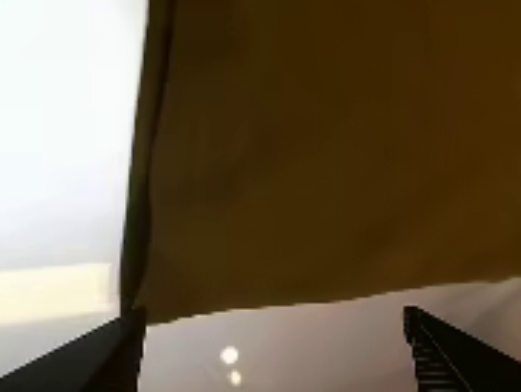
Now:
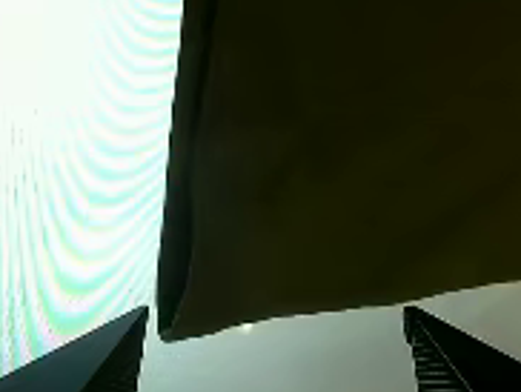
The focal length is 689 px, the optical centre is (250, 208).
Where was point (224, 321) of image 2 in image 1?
[182, 312]
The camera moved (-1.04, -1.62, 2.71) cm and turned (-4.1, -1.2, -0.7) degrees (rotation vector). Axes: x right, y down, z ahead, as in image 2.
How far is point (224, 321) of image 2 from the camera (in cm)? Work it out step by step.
Match in image 1: (182, 312)
Lens distortion: small
With the camera's turn undone = (182, 312) rotated by (4.1, 1.2, 0.7) degrees = (196, 261)
Disparity in y = 261 - 321 = -60 px
Pixels from centre = 261 - 208 = 53 px
Depth = (focal length * move down - pixels from centre * move ahead) / disparity = (689 * (-1.62) - 53 * 2.71) / (-60) = (-1116.18 - 143.63) / (-60) = -1259.81 / (-60) = 21.0 cm
